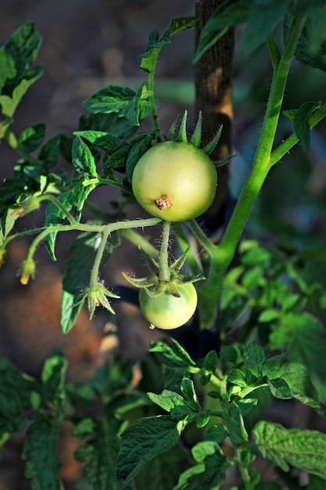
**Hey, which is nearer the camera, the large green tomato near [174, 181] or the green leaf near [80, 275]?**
The large green tomato

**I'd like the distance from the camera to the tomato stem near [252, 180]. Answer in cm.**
47.1 cm

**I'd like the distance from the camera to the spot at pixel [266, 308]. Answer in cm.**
64.1 cm

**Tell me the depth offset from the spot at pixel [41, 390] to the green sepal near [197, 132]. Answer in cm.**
-18.6 cm

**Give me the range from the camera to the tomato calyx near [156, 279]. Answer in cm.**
46.3 cm

